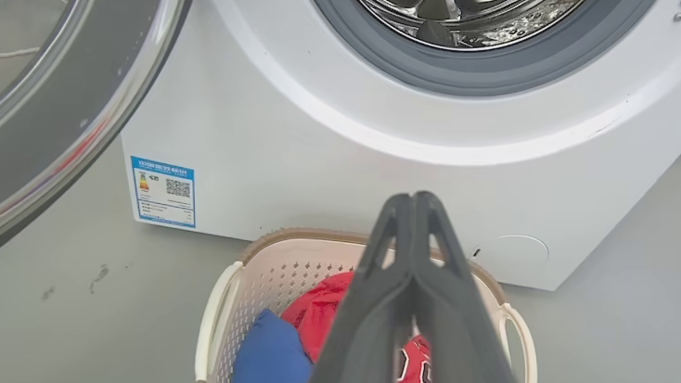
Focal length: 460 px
Question: I'd like the distance from the camera to pixel (608, 177). Measure in centimetres. Answer in JSON.
Answer: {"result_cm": 48.9}

Question: Say which is nearer to the lens: pixel (150, 149) or pixel (55, 240). Answer in JSON.
Answer: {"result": "pixel (150, 149)"}

Question: Is pixel (5, 37) in excess of 70 cm from the lens? Answer in JSON.
Answer: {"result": false}

Question: Does pixel (36, 238) lie farther from the camera than pixel (237, 351)? Answer in JSON.
Answer: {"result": true}

Question: what's the real distance pixel (55, 240) to pixel (237, 351)
Measure in centimetres. Answer in JSON.
Answer: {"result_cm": 29.0}

